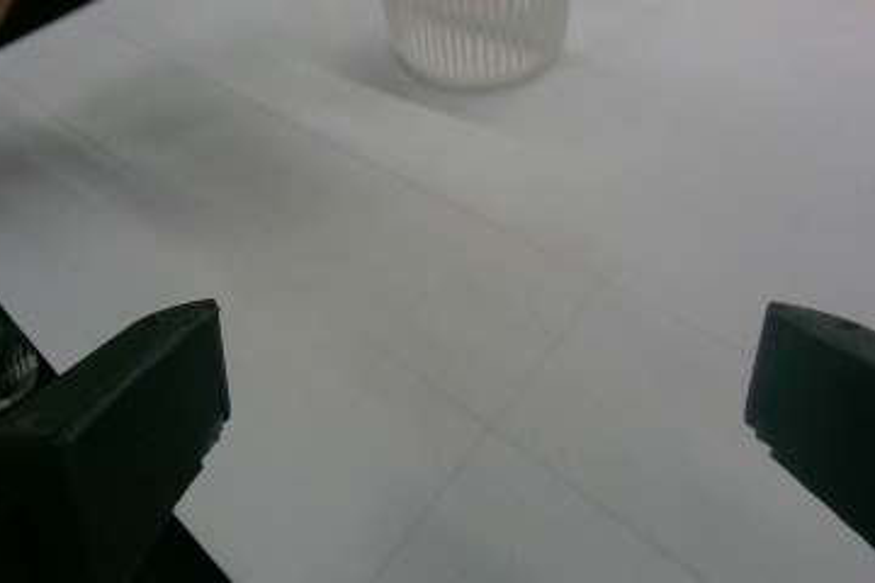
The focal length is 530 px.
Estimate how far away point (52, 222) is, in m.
0.343
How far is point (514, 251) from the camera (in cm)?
28.0
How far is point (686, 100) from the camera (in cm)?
33.3
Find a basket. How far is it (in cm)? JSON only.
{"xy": [475, 35], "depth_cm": 31.5}
